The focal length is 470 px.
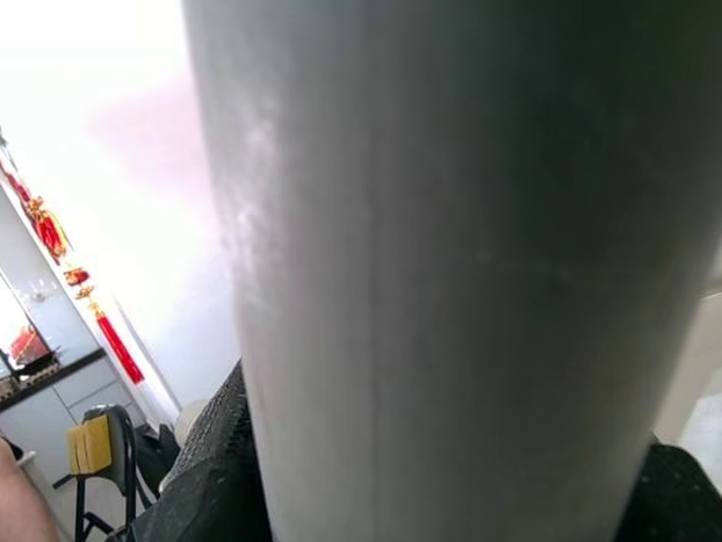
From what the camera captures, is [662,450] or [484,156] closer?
[484,156]

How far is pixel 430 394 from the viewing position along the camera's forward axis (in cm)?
5.2

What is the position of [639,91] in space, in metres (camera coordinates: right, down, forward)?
(0.026, -0.017, 0.043)

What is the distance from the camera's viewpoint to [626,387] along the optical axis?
0.056 metres

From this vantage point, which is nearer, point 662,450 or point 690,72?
point 690,72

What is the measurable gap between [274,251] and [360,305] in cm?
1.2

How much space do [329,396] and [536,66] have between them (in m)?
0.041

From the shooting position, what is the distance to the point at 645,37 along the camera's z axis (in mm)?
43

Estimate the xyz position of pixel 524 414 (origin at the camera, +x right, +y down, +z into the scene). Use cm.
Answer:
(1.8, 1.6, 5.4)

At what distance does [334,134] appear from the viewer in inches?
1.76

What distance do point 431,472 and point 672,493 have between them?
0.111 ft

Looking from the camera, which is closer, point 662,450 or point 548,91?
point 548,91

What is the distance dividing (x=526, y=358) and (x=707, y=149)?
0.027 meters

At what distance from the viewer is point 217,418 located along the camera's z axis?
0.068m

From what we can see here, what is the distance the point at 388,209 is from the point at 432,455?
0.099 ft

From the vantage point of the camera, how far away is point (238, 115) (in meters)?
0.049

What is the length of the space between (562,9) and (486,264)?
23 millimetres

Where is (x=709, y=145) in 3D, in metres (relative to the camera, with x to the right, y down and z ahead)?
(0.034, -0.012, 0.046)

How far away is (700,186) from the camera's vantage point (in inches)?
1.88

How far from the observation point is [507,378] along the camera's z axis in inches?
2.02

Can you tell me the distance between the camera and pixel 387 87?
4.3 cm
